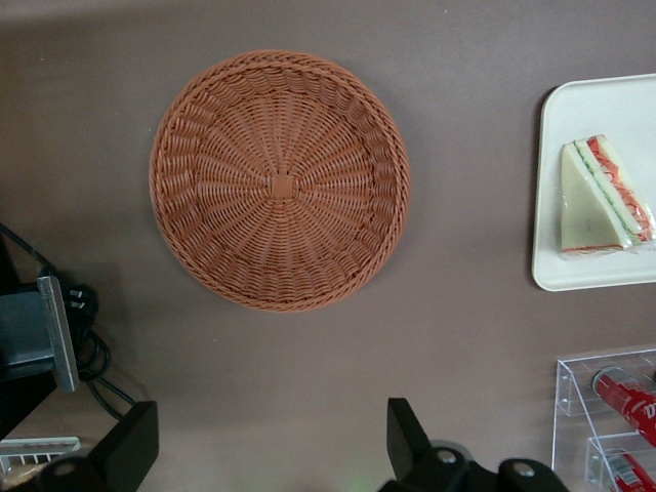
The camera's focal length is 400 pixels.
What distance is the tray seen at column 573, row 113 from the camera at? 47.7 centimetres
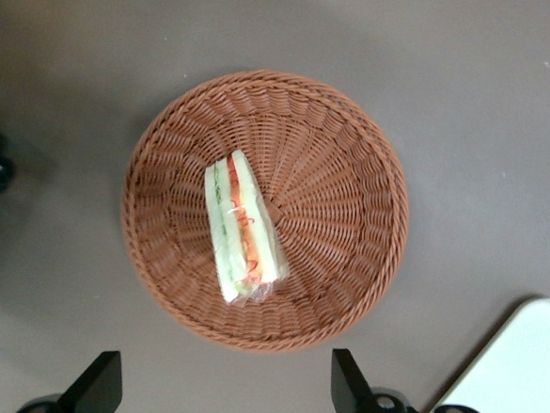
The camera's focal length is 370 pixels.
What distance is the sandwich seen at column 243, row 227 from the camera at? 33.0 centimetres
